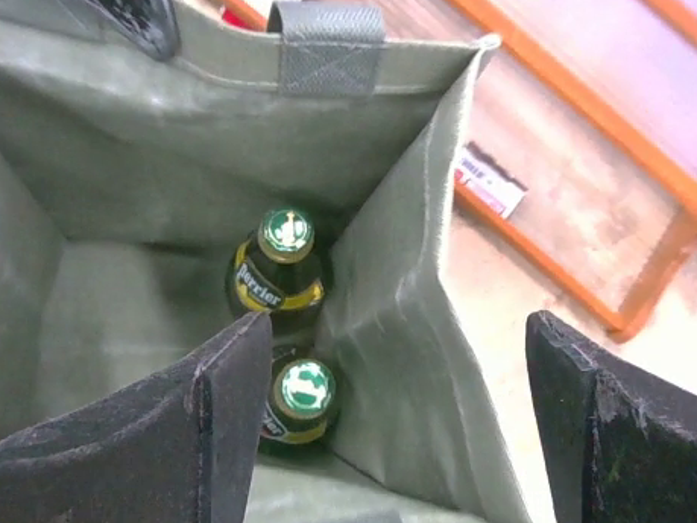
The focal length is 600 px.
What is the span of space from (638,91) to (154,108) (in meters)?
0.481

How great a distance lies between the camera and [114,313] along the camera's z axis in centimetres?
45.8

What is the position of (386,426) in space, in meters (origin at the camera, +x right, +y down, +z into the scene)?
(0.020, 0.086, 0.312)

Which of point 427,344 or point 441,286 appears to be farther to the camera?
point 427,344

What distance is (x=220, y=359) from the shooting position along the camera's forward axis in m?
0.112

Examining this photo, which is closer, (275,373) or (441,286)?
(441,286)

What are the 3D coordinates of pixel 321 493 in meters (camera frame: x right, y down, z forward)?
(-0.010, 0.089, 0.230)

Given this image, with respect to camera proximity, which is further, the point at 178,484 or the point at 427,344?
the point at 427,344

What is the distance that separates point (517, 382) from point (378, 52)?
35.1 cm

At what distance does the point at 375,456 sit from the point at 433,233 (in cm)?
15.1

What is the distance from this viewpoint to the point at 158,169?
34.9cm

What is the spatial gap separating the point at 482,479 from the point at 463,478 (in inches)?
0.64

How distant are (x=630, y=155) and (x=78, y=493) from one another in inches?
16.19

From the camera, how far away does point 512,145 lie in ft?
1.837

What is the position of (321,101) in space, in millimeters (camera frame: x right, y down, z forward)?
(-12, -69, 260)

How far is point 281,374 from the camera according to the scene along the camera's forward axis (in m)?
0.290

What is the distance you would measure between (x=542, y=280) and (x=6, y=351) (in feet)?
1.341

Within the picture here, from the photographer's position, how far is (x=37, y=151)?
0.322 m

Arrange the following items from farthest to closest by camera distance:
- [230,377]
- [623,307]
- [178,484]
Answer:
[623,307]
[230,377]
[178,484]

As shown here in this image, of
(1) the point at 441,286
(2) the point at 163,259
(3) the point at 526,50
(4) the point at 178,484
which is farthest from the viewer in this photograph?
(2) the point at 163,259

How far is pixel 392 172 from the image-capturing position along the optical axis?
301mm

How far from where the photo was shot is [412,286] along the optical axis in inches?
9.56

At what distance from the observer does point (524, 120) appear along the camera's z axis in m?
0.570
